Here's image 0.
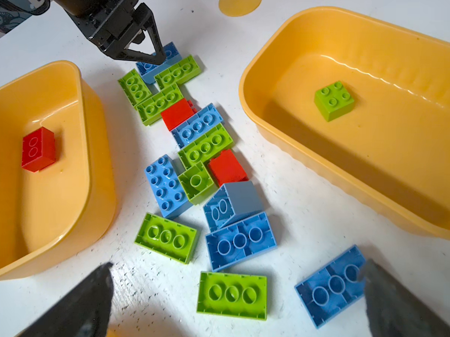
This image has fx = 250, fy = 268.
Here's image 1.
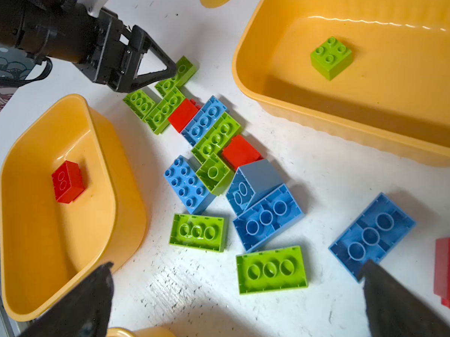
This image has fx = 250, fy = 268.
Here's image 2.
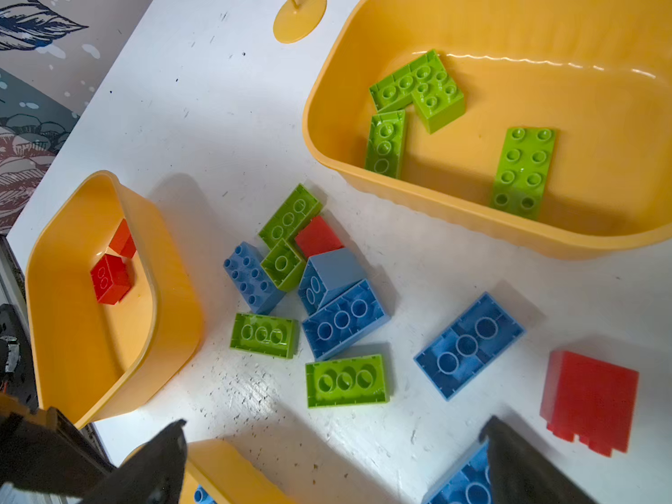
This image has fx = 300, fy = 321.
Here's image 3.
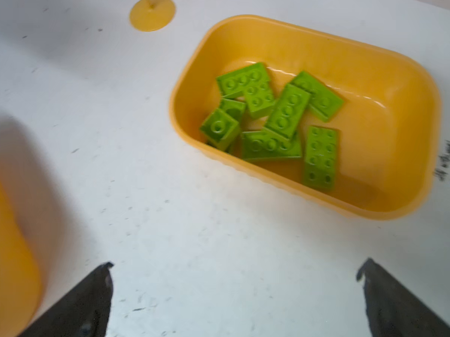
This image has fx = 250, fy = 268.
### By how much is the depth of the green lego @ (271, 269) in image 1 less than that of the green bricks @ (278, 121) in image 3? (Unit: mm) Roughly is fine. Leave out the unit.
41

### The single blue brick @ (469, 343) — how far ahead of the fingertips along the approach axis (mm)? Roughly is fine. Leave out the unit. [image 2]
92

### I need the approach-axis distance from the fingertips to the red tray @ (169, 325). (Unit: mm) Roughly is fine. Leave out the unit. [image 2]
149

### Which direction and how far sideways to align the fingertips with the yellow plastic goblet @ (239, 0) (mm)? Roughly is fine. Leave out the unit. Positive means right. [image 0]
6

